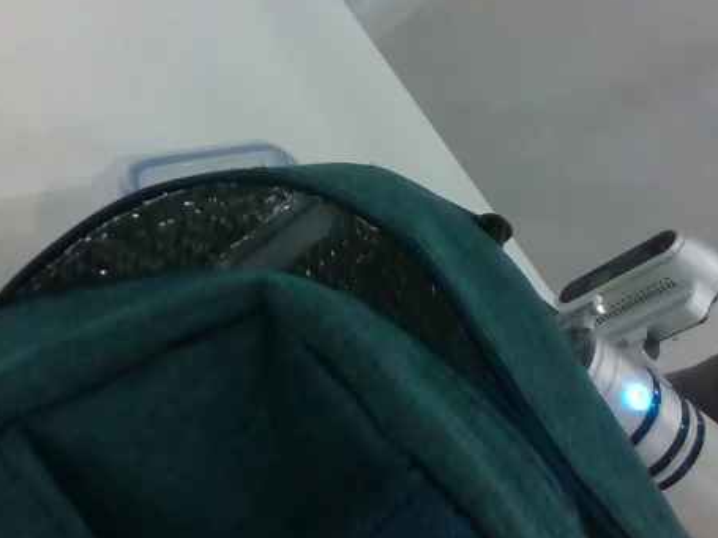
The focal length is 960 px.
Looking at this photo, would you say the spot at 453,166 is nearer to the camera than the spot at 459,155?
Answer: yes
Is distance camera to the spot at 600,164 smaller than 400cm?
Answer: yes
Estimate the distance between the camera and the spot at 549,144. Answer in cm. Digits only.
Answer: 164
